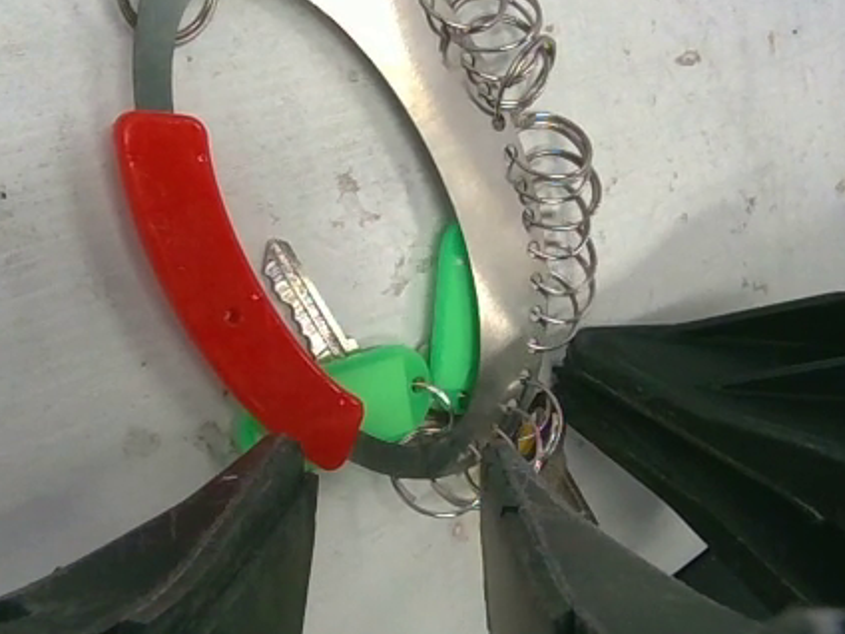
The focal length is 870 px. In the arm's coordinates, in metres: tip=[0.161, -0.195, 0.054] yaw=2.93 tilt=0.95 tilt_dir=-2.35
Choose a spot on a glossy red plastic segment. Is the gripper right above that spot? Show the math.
Glossy red plastic segment: at (258, 355)
Spot straight below the gripper: (298, 421)
Error right in the image ≈ -0.009 m
Error up in the image ≈ 0.013 m
Image right, in the arm's axes = (cos(yaw), sin(yaw)) = (cos(2.93), sin(2.93)) = (-0.978, 0.210)
Image up, in the arm's axes = (-sin(yaw), cos(yaw)) = (-0.210, -0.978)
Move = error right * image right + error up * image up = -0.009 * (-0.978, 0.210) + 0.013 * (-0.210, -0.978) = (0.006, -0.015) m
Goal = tip + move = (0.161, -0.195) + (0.006, -0.015) = (0.167, -0.210) m
Distance to move = sqrt(0.006^2 + (-0.015)^2) = 0.016 m
Lined up (within 0.02 m)? 0.016 < 0.02, so yes
